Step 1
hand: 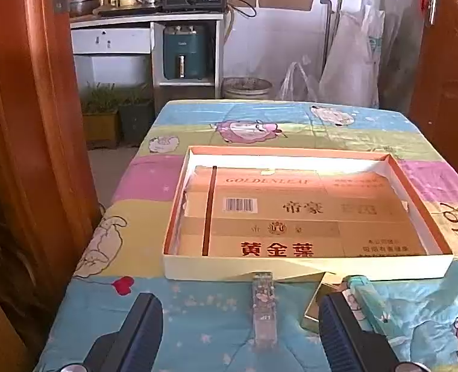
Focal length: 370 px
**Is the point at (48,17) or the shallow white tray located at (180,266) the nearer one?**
It's the point at (48,17).

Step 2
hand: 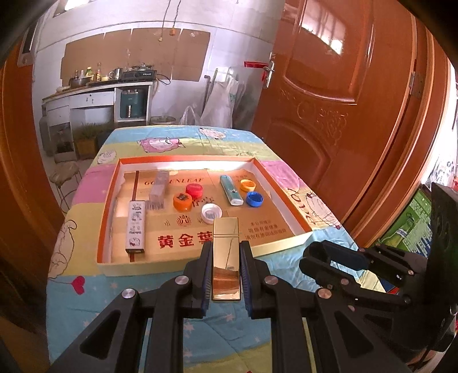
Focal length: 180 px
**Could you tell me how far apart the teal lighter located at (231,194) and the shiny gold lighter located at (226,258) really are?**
0.194 metres or so.

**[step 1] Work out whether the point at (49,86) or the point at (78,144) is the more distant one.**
The point at (78,144) is more distant.

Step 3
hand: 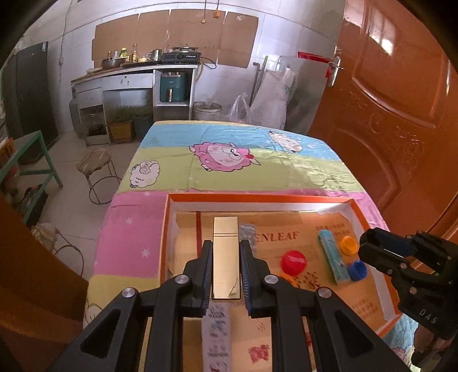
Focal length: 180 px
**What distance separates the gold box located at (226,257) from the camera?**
About 0.111 metres.

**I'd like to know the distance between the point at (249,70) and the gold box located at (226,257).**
Roughly 1.992 metres in a straight line.

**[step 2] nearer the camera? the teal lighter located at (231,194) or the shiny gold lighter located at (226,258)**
the shiny gold lighter

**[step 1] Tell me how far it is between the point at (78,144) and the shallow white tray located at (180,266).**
I'd say 0.175 metres.

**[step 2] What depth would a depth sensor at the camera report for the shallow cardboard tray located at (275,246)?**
The depth is 0.233 metres.

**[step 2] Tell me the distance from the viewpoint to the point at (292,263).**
I'd say 0.237 metres.

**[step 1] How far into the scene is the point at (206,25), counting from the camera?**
Looks like 1.768 metres.

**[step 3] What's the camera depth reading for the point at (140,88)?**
Depth: 1.224 metres.

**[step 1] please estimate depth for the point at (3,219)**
0.282 metres, roughly.

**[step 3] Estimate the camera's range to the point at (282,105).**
Maybe 1.135 metres.

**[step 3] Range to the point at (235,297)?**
Its depth is about 0.096 metres.

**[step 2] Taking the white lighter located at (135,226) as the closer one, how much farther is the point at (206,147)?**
I'd say 0.266 metres.

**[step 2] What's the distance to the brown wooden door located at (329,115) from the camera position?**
Roughly 0.565 metres from the viewpoint.

